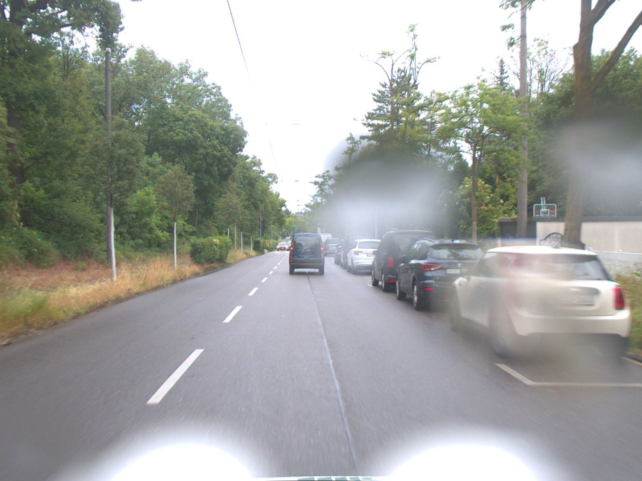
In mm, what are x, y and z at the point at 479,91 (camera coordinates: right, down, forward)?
(4655, -4185, 19043)

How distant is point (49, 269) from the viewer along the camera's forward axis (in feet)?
93.9

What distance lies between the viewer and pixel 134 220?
4605 centimetres

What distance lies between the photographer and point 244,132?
223 ft

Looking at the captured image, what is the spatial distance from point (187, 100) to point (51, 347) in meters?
65.1

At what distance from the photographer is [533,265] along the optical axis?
28.1ft

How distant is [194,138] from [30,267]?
3622cm

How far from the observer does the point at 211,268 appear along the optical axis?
3546cm

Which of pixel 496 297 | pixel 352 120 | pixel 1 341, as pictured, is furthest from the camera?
pixel 352 120

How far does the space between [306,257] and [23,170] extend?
15.9 metres

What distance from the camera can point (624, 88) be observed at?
3486 cm

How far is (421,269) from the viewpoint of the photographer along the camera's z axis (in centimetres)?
1447

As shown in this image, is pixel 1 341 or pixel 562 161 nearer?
pixel 1 341

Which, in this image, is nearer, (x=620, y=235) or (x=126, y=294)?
(x=126, y=294)

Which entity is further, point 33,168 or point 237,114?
point 237,114

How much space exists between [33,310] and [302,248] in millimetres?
17570

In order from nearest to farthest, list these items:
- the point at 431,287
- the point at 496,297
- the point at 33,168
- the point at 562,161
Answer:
the point at 496,297 → the point at 431,287 → the point at 33,168 → the point at 562,161

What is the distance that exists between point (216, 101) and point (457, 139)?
57.6 meters

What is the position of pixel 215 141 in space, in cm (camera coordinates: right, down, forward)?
(-1082, -962, 6608)

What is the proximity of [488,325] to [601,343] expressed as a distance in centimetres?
162

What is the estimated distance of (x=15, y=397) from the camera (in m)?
6.46

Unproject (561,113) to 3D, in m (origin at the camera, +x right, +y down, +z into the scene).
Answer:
(13.66, -6.90, 36.96)

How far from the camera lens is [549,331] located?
27.2 feet
